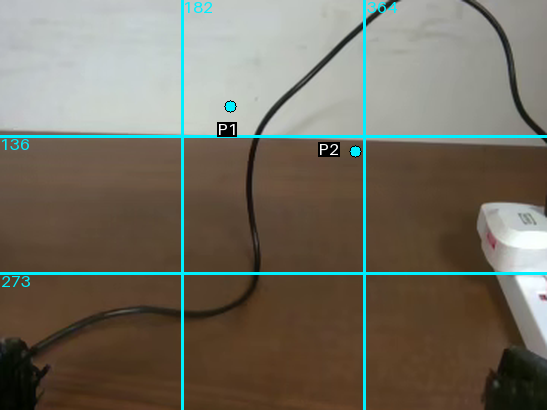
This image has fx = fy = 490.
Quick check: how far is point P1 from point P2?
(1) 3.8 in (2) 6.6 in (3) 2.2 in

2

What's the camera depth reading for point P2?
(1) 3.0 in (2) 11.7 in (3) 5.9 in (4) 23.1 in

4

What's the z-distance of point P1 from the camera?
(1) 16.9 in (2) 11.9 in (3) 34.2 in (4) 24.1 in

4

